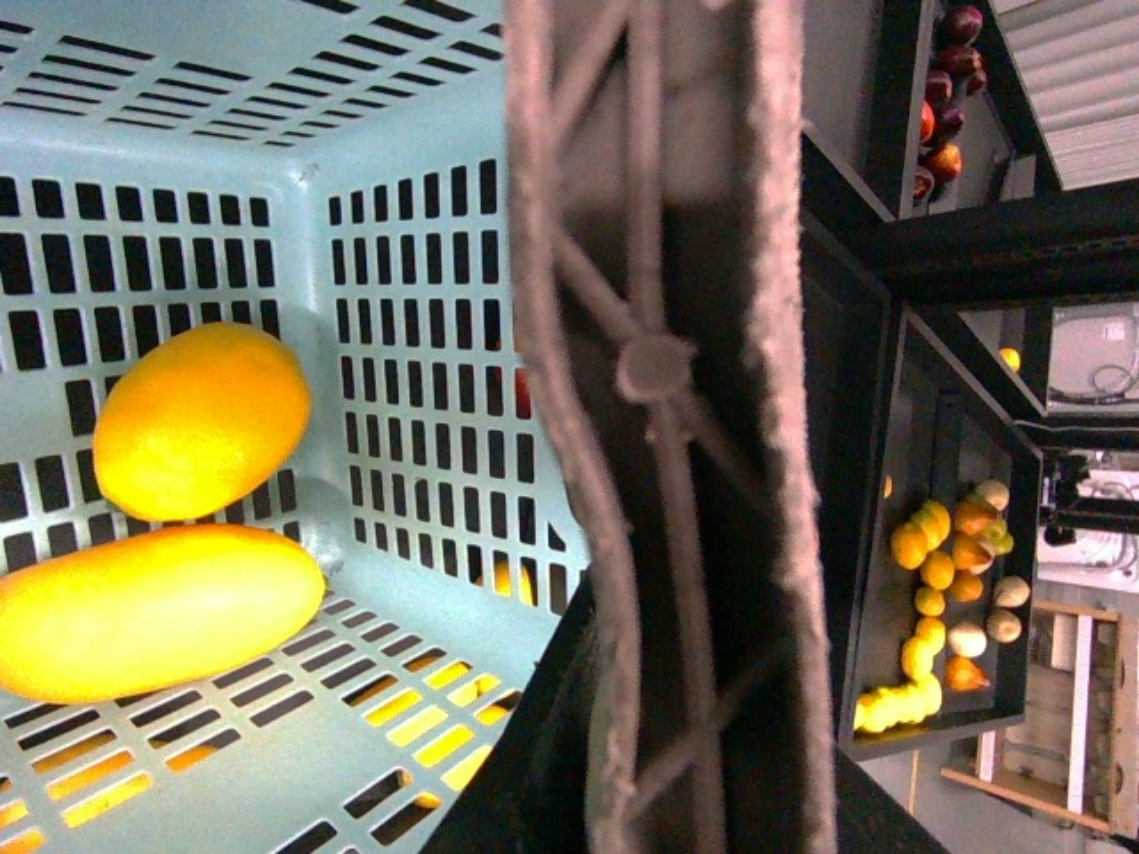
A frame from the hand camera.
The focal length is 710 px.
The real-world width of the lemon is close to 8.4 centimeters.
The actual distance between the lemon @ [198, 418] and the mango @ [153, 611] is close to 6.9 centimeters.
